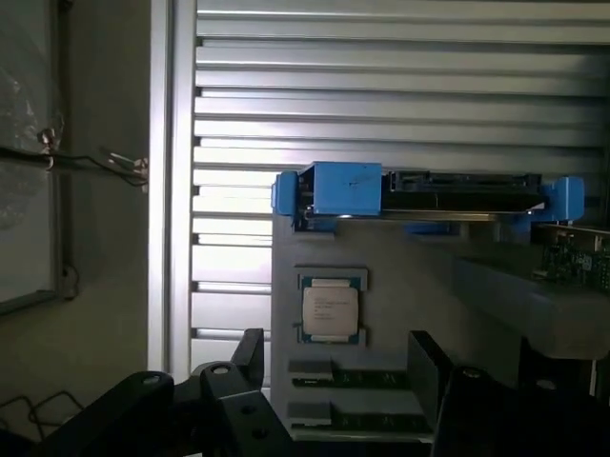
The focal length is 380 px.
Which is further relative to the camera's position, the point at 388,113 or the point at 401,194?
the point at 388,113

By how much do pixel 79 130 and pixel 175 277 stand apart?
40.41 inches

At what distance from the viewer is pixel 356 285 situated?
0.955ft

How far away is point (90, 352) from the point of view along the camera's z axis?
1.168 meters

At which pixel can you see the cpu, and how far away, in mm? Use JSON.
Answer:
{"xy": [331, 310], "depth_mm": 288}

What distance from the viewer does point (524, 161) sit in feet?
0.982

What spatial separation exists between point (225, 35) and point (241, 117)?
0.220ft

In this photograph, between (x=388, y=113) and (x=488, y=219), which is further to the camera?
(x=388, y=113)

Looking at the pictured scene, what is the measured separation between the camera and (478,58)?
0.296 metres

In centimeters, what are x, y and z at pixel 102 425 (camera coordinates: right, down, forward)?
(-4.2, 4.0, 7.7)

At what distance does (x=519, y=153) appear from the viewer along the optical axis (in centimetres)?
29.9

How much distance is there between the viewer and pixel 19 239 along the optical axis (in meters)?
1.026

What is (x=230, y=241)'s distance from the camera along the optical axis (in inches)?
12.27

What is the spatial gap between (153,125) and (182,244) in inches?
3.94

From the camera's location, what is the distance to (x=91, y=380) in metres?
1.174

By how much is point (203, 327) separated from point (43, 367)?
119.3 centimetres

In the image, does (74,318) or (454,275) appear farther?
(74,318)

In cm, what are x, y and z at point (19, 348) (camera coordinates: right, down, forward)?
(-90.4, 36.9, 117.8)
